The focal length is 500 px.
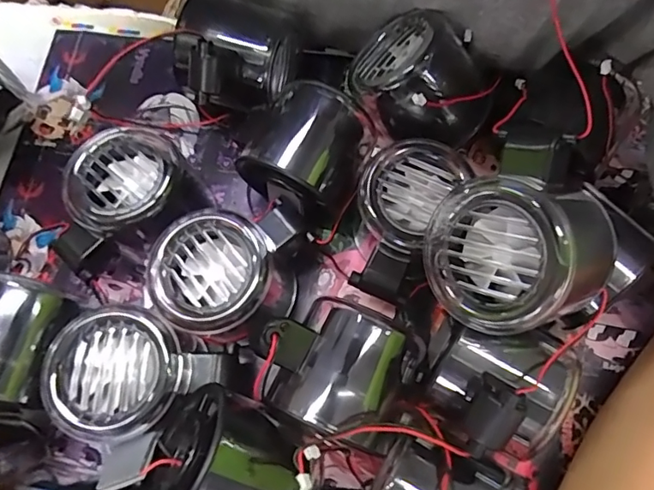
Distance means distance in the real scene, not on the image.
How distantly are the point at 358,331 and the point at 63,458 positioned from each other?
0.536ft

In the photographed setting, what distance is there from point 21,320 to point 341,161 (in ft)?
0.545

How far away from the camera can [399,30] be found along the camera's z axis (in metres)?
0.253

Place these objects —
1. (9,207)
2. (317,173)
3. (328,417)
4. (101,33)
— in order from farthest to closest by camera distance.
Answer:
1. (101,33)
2. (9,207)
3. (317,173)
4. (328,417)

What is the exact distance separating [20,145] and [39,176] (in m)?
0.024

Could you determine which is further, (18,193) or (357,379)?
(18,193)

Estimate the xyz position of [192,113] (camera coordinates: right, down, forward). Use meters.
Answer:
(-0.081, -0.080, 0.311)

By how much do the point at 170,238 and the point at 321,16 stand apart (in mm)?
149

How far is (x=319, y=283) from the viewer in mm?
275

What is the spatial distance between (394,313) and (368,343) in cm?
5.0

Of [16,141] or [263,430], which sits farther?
[16,141]

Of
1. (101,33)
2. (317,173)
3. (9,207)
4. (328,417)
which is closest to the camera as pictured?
(328,417)

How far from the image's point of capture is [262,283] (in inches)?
8.76

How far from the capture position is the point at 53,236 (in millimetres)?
294

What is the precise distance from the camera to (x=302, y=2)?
26.8cm

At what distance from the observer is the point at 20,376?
233mm

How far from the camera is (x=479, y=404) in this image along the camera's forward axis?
0.617 ft

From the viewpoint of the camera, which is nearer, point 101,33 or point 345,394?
point 345,394

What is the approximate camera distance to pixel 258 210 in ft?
0.957

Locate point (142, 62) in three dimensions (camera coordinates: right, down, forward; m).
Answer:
(-0.115, -0.115, 0.324)

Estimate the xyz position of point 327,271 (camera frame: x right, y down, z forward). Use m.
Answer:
(0.000, 0.015, 0.276)

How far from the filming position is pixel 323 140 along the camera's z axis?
254 millimetres

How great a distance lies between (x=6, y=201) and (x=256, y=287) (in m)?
0.178
